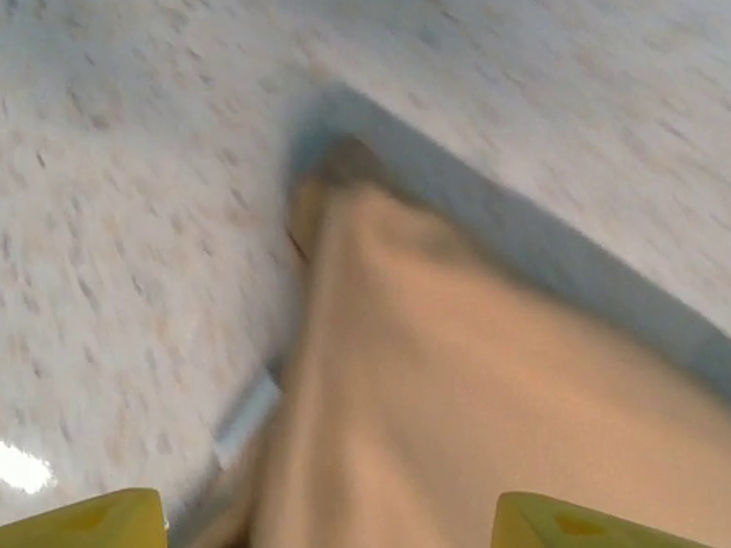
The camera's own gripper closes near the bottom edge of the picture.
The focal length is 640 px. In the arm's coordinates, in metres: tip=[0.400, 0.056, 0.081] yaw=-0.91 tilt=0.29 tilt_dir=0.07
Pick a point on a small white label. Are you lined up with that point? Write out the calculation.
Small white label: pixel (246, 422)
Going straight down, the gripper lands at: (283, 361)
Error right in the image ≈ -0.010 m
Error up in the image ≈ -0.016 m
Image right, in the arm's axes = (cos(yaw), sin(yaw)) = (cos(-0.91), sin(-0.91)) = (0.614, -0.790)
Image up, in the arm's axes = (-sin(yaw), cos(yaw)) = (0.790, 0.614)
Move = error right · image right + error up · image up = -0.010 · (0.614, -0.790) + (-0.016) · (0.790, 0.614) = (-0.019, -0.002) m
Goal = tip + move = (0.400, 0.056) + (-0.019, -0.002) = (0.381, 0.054) m
Distance to move = √((-0.019)² + (-0.002)²) = 0.019 m
Lined up (within 0.02 m)? 0.019 < 0.02, so yes
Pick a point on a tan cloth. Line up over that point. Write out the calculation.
Tan cloth: pixel (484, 422)
Going straight down, the gripper lands at: (283, 361)
Error right in the image ≈ 0.055 m
Error up in the image ≈ -0.020 m
Image right, in the arm's axes = (cos(yaw), sin(yaw)) = (cos(-0.91), sin(-0.91)) = (0.614, -0.790)
Image up, in the arm's axes = (-sin(yaw), cos(yaw)) = (0.790, 0.614)
Move = error right · image right + error up · image up = 0.055 · (0.614, -0.790) + (-0.020) · (0.790, 0.614) = (0.018, -0.056) m
Goal = tip + move = (0.400, 0.056) + (0.018, -0.056) = (0.418, 0.000) m
Distance to move = √(0.018² + (-0.056)²) = 0.059 m
Lined up before moving (within 0.02 m)? 0.059 ≥ 0.02, so no
